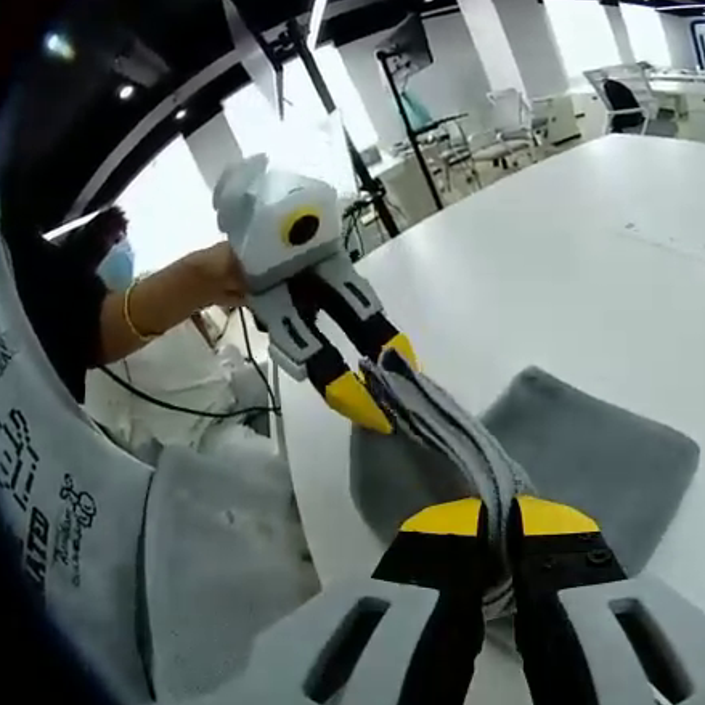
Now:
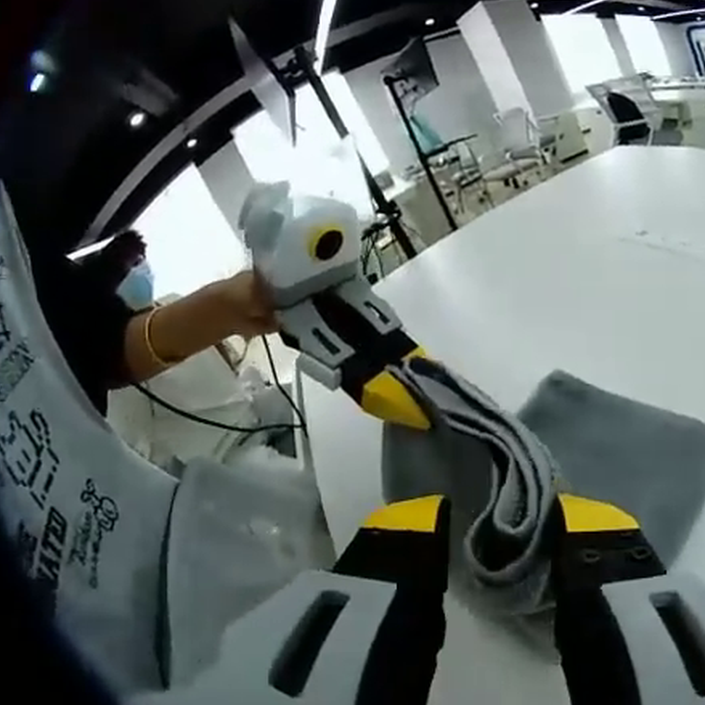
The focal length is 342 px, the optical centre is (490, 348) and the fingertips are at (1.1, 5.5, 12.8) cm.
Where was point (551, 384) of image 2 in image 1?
[525, 380]
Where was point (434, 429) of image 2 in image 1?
[396, 433]
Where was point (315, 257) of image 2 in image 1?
[288, 243]
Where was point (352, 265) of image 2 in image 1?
[331, 244]
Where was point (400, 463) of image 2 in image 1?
[369, 462]
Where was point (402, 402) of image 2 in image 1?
[364, 405]
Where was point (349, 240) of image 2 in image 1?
[326, 223]
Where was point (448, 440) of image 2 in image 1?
[413, 442]
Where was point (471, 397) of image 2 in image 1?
[434, 401]
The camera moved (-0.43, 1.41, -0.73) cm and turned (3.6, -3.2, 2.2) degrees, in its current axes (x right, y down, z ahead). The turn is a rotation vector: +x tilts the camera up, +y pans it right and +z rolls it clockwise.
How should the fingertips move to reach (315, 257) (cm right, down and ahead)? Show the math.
Same point in image 1: (288, 243)
Lens distortion: too large to triangulate
Depth by eye ~ 20.1 cm
Right of the camera ~ -11.7 cm
Down from the camera ~ -6.0 cm
Offset = (right, down, depth) - fingertips = (-11.7, -6.0, 20.1) - (1.1, 5.5, 12.8) = (-12.8, -11.5, 7.3) cm
Would the fingertips close on that exact spot? no
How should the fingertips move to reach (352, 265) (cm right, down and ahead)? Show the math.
Same point in image 1: (331, 244)
Lens distortion: too large to triangulate
Depth by eye ~ 23.7 cm
Right of the camera ~ -10.4 cm
Down from the camera ~ -6.2 cm
Offset = (right, down, depth) - fingertips = (-10.4, -6.2, 23.7) - (1.1, 5.5, 12.8) = (-11.5, -11.7, 10.9) cm
Would the fingertips close on that exact spot? no
